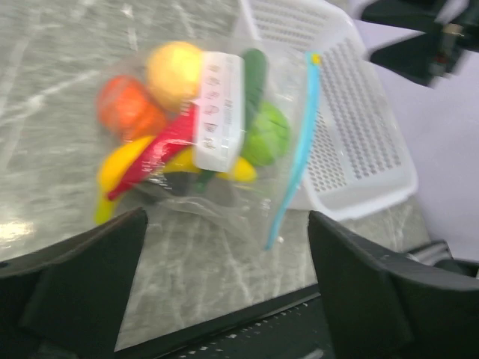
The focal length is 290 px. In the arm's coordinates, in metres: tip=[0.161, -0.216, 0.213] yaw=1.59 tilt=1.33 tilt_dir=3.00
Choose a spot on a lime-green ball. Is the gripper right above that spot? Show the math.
Lime-green ball: at (266, 141)
Spot straight below the gripper: (125, 258)
Error right in the image ≈ 0.081 m
Error up in the image ≈ 0.101 m
Image right, in the arm's axes = (cos(yaw), sin(yaw)) = (cos(1.59), sin(1.59)) = (-0.019, 1.000)
Image up, in the arm's axes = (-sin(yaw), cos(yaw)) = (-1.000, -0.019)
Move = error right × image right + error up × image up = 0.081 × (-0.019, 1.000) + 0.101 × (-1.000, -0.019) = (-0.103, 0.079) m
New position = tip + move = (0.161, -0.216) + (-0.103, 0.079) = (0.058, -0.137) m
Distance to move = √((-0.103)² + 0.079²) = 0.130 m
Lined up (within 0.02 m)? 0.130 ≥ 0.02, so no
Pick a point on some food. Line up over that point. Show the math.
Food: at (129, 112)
Spot straight below the gripper: (125, 258)
Error right in the image ≈ -0.037 m
Error up in the image ≈ 0.122 m
Image right, in the arm's axes = (cos(yaw), sin(yaw)) = (cos(1.59), sin(1.59)) = (-0.019, 1.000)
Image up, in the arm's axes = (-sin(yaw), cos(yaw)) = (-1.000, -0.019)
Move = error right × image right + error up × image up = -0.037 × (-0.019, 1.000) + 0.122 × (-1.000, -0.019) = (-0.121, -0.039) m
New position = tip + move = (0.161, -0.216) + (-0.121, -0.039) = (0.040, -0.255) m
Distance to move = √((-0.121)² + (-0.039)²) = 0.127 m
Lined up before the move (within 0.02 m)? 0.127 ≥ 0.02, so no
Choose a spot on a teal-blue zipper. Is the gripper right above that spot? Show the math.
Teal-blue zipper: at (304, 141)
Spot straight below the gripper: (125, 258)
Error right in the image ≈ 0.115 m
Error up in the image ≈ 0.106 m
Image right, in the arm's axes = (cos(yaw), sin(yaw)) = (cos(1.59), sin(1.59)) = (-0.019, 1.000)
Image up, in the arm's axes = (-sin(yaw), cos(yaw)) = (-1.000, -0.019)
Move = error right × image right + error up × image up = 0.115 × (-0.019, 1.000) + 0.106 × (-1.000, -0.019) = (-0.108, 0.113) m
New position = tip + move = (0.161, -0.216) + (-0.108, 0.113) = (0.053, -0.103) m
Distance to move = √((-0.108)² + 0.113²) = 0.156 m
Lined up (within 0.02 m)? 0.156 ≥ 0.02, so no
